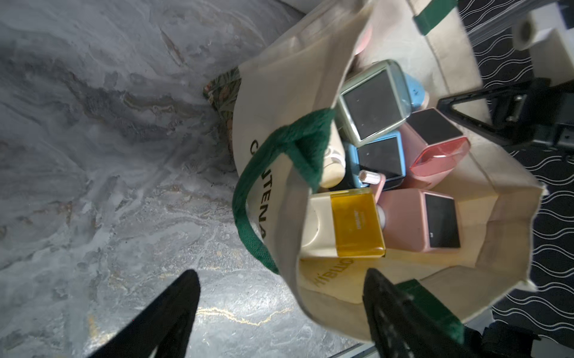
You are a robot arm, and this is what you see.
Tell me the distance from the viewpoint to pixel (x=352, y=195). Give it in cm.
18.6cm.
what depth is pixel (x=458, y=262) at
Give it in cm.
21.3cm.
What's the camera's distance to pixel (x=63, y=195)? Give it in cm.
19.3cm.
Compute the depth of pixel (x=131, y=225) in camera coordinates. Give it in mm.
215mm.
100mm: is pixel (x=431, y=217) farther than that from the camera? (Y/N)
Y.
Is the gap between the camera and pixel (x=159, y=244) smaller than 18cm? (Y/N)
N.
